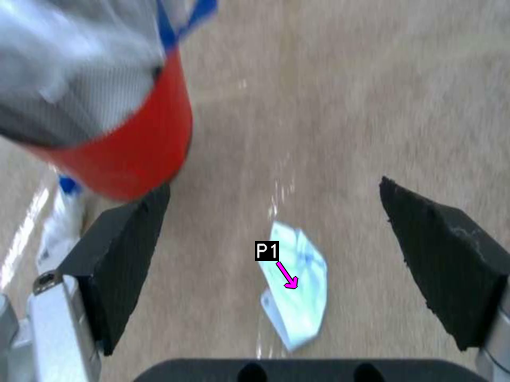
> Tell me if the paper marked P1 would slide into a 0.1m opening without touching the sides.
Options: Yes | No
Yes
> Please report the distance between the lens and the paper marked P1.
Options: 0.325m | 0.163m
0.325m
